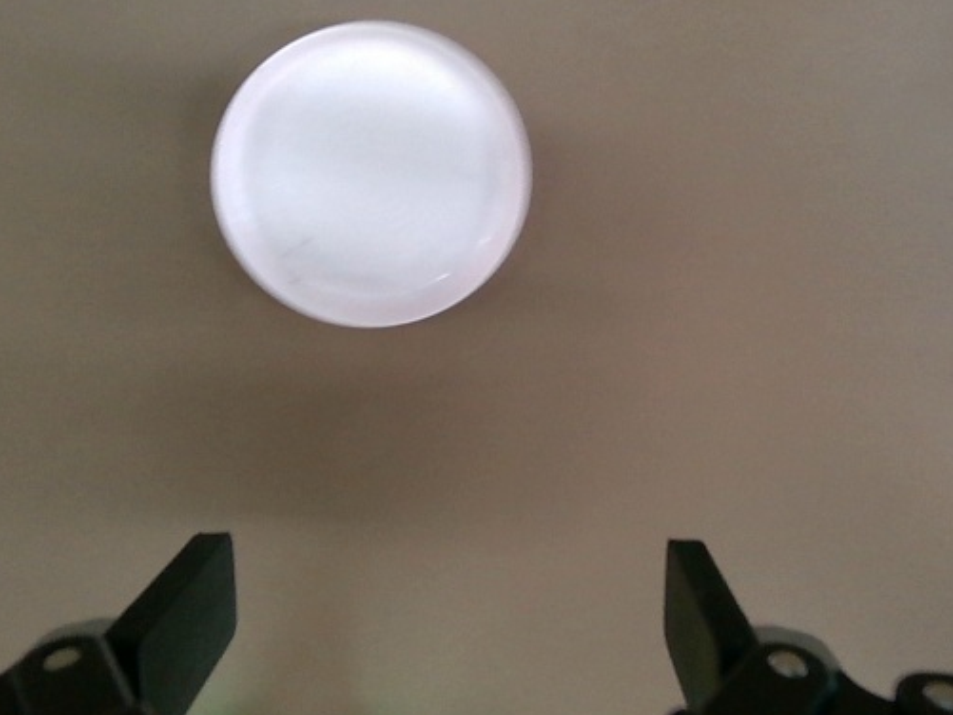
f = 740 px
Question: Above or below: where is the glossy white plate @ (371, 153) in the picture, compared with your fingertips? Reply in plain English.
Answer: The glossy white plate @ (371, 153) appears above the fingertips in the picture.

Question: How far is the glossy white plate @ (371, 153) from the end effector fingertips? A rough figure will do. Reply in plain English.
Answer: Distance from the fingertips to the glossy white plate @ (371, 153): 326 mm.

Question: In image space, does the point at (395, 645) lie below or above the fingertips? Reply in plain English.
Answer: The point at (395, 645) appears below the fingertips in the photo.

